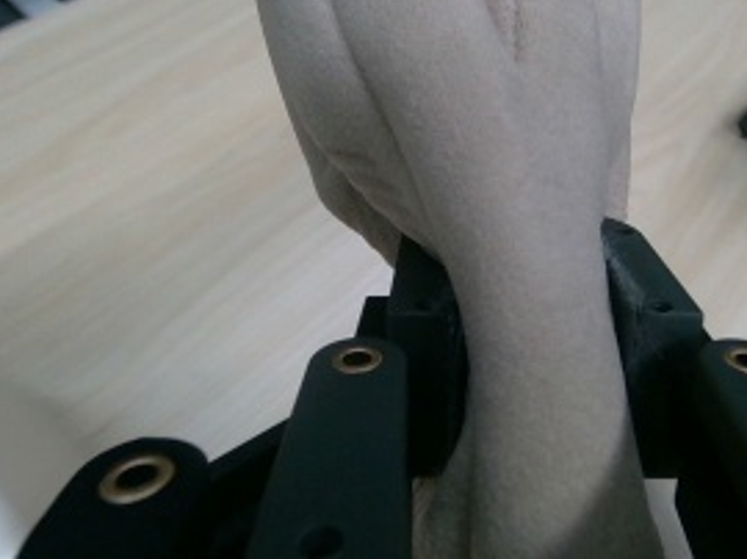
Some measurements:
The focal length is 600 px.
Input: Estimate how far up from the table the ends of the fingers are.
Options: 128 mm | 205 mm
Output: 205 mm
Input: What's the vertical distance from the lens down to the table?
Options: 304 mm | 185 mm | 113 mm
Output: 304 mm
